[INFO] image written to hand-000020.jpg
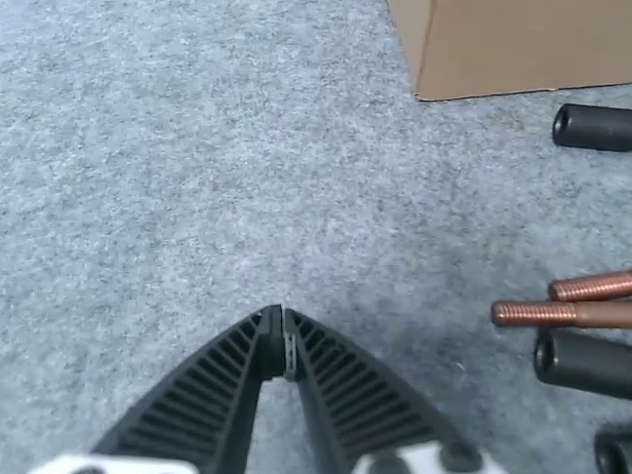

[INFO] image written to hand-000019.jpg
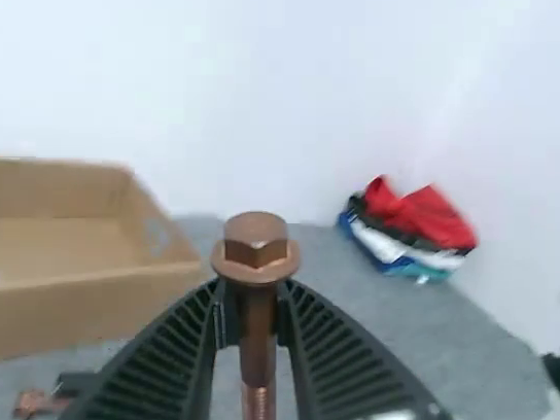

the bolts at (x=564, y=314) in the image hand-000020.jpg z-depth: 13.3 centimeters
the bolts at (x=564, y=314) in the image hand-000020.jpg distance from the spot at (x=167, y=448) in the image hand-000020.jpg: 11.0 centimeters
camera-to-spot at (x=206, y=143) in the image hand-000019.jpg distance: 56.2 centimeters
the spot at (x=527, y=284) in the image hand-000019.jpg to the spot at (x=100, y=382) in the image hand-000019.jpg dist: 69.7 centimeters
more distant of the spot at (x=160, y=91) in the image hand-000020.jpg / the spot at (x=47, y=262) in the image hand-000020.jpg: the spot at (x=160, y=91) in the image hand-000020.jpg
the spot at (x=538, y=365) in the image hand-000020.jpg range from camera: 13.4 centimeters
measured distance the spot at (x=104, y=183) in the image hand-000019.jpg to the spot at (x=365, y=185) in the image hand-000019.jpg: 44.0 centimeters
